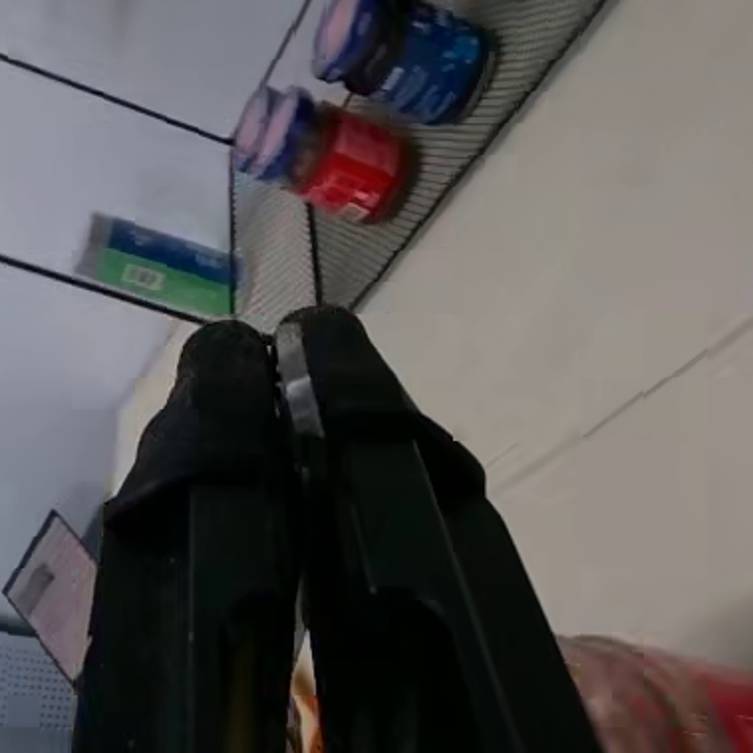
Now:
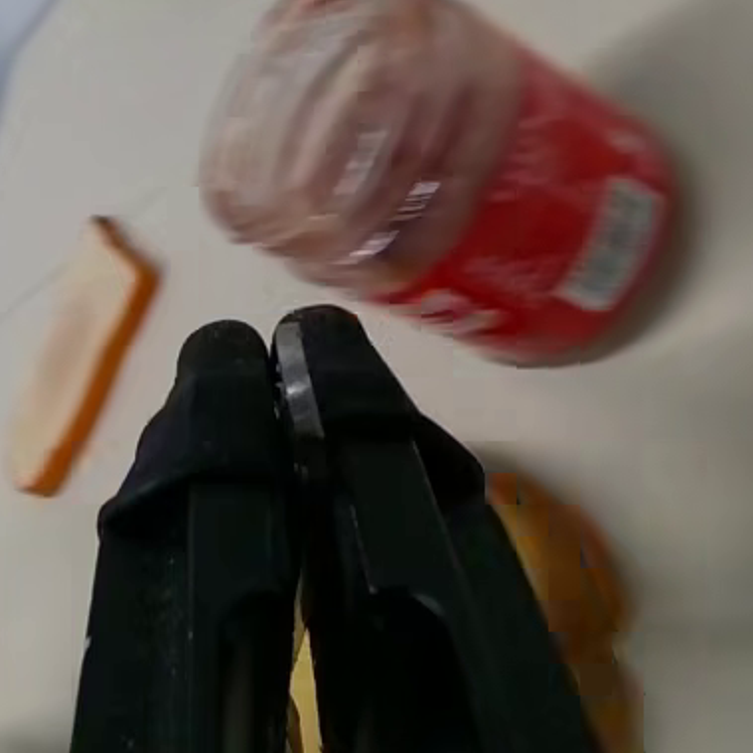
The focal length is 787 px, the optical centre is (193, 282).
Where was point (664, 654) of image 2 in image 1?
out of view
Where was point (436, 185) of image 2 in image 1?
out of view
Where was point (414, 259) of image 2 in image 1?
out of view
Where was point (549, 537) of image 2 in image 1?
out of view
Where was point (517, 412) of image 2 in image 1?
out of view
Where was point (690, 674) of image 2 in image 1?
out of view
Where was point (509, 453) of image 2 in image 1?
out of view
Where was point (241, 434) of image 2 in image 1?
on the gripper
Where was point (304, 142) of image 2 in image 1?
out of view
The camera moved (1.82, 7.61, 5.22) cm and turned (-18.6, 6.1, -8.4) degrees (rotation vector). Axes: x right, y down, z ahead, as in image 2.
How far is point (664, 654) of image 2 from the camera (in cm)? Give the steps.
In image 1: out of view, so can't triangulate
Depth ≈ 13.1 cm
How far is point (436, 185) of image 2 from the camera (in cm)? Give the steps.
In image 1: out of view, so can't triangulate
Depth ≈ 12.9 cm
